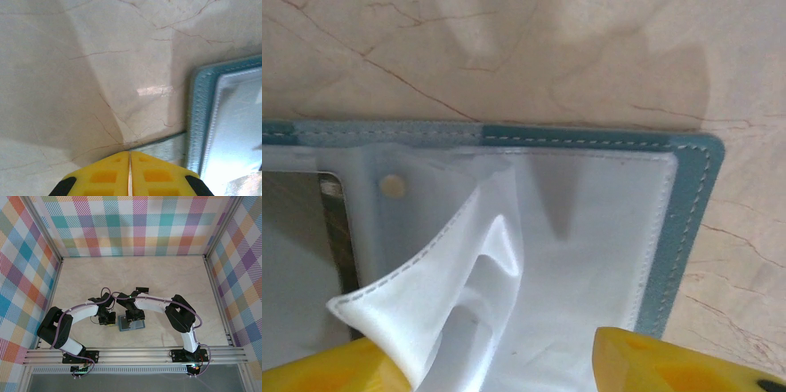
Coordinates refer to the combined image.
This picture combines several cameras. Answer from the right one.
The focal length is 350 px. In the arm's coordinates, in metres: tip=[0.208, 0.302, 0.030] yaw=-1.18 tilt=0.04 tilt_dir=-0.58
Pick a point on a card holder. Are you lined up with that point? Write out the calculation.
Card holder: at (684, 222)
Spot straight below the gripper: (500, 312)
Offset right in the picture ≈ 0.052 m
Offset up in the picture ≈ 0.026 m
Picture right, in the arm's axes = (cos(yaw), sin(yaw)) = (cos(-1.18), sin(-1.18)) = (0.381, -0.925)
Picture up, in the arm's axes = (-sin(yaw), cos(yaw)) = (0.925, 0.381)
Move = offset right * picture right + offset up * picture up = 0.052 * (0.381, -0.925) + 0.026 * (0.925, 0.381) = (0.044, -0.038) m
New position = tip + move = (0.208, 0.302) + (0.044, -0.038) = (0.252, 0.264) m
Distance to move = sqrt(0.044^2 + (-0.038)^2) = 0.058 m
Lined up (within 0.02 m)? 0.058 >= 0.02, so no
